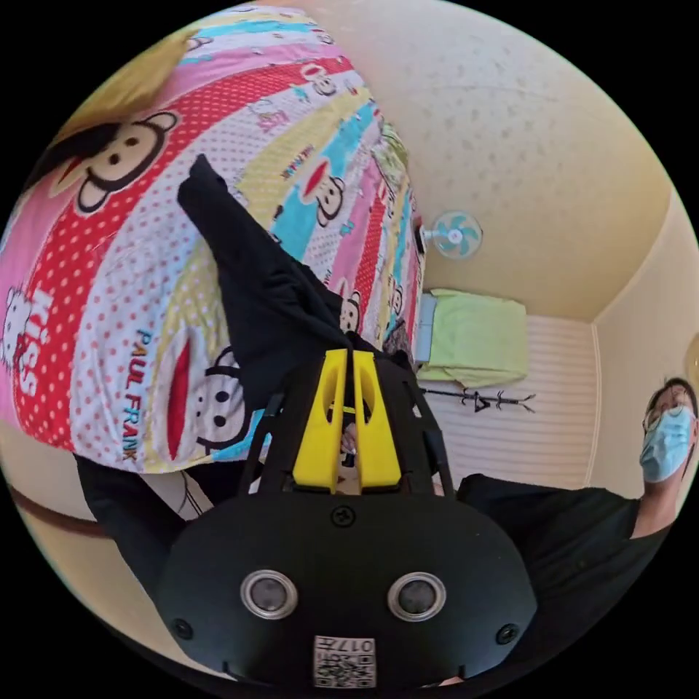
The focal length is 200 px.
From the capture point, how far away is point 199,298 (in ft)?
0.879

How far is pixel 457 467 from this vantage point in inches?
87.60

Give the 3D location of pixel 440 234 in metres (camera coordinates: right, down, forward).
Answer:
(0.681, -0.951, 1.351)

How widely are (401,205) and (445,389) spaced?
7.211 feet

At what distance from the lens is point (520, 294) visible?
195.3 cm

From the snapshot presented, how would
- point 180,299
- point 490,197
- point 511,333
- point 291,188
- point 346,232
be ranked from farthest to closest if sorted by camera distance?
point 511,333
point 490,197
point 346,232
point 291,188
point 180,299

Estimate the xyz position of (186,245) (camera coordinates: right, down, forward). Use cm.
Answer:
(-25.6, -17.2, 22.7)

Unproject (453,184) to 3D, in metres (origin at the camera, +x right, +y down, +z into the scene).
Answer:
(0.770, -1.305, 1.119)

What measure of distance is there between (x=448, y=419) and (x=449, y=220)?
223.5cm

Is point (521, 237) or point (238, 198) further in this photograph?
point (521, 237)

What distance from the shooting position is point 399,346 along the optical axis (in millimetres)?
1118

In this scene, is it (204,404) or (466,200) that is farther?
(466,200)

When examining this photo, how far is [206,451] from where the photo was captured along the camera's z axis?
0.284m

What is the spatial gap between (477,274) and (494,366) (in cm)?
106.5

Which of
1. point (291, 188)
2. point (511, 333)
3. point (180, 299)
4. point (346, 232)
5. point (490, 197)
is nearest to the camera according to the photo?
point (180, 299)

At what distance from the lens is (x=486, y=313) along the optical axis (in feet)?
7.070

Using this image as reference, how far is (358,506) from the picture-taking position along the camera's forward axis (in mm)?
49

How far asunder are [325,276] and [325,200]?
9.38 inches

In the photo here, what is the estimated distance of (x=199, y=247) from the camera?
0.807 ft

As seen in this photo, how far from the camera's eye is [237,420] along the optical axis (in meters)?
0.341

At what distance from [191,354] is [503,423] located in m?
2.953

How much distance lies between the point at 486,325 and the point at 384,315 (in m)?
1.882

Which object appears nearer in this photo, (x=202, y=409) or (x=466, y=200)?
(x=202, y=409)
